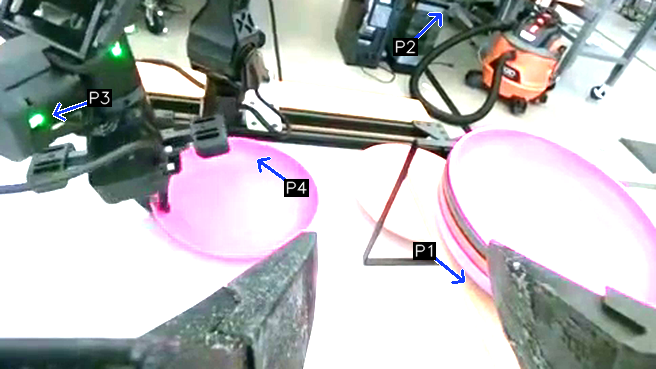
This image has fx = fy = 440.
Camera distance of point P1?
12.8 in
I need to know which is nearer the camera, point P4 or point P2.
Point P4
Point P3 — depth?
13.1 in
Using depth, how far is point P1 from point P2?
107.1 in
